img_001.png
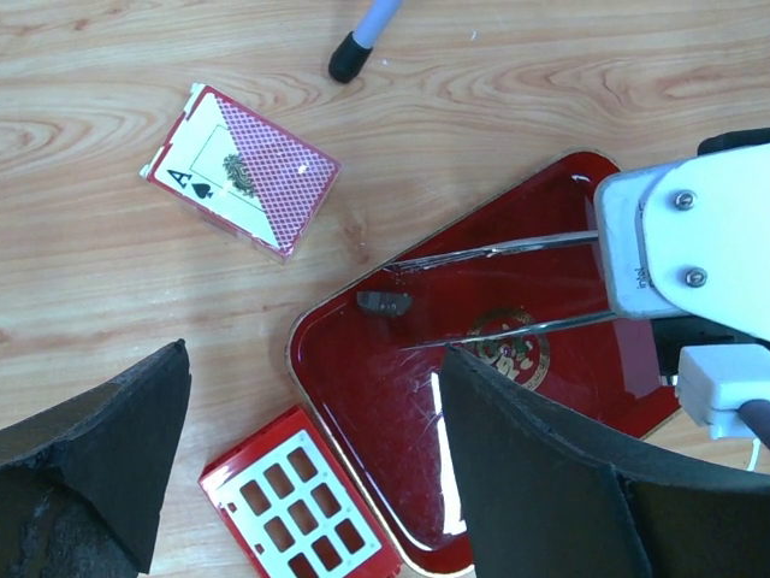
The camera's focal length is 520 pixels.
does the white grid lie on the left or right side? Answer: Left
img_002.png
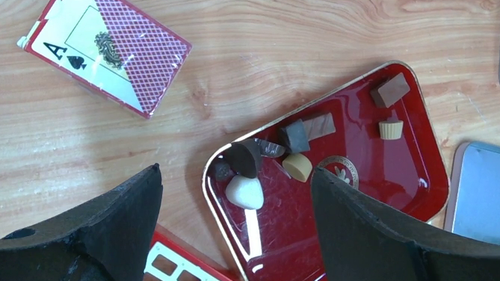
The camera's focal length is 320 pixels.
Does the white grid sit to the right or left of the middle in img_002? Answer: Left
